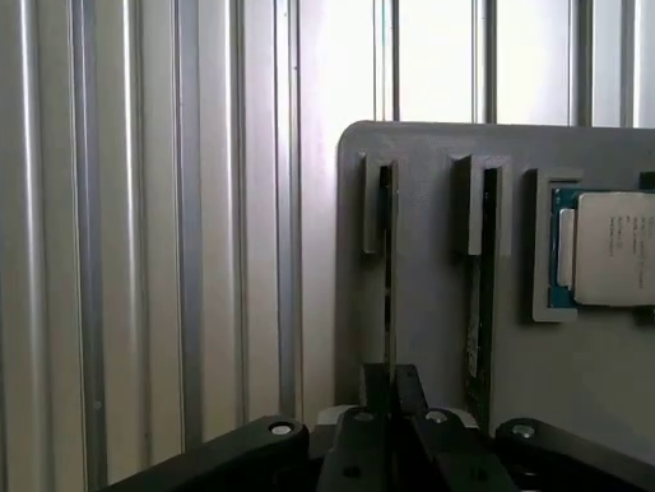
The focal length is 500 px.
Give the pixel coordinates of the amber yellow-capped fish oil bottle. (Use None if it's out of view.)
None
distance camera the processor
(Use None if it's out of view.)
17.9 centimetres
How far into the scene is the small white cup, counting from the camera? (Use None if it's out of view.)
None
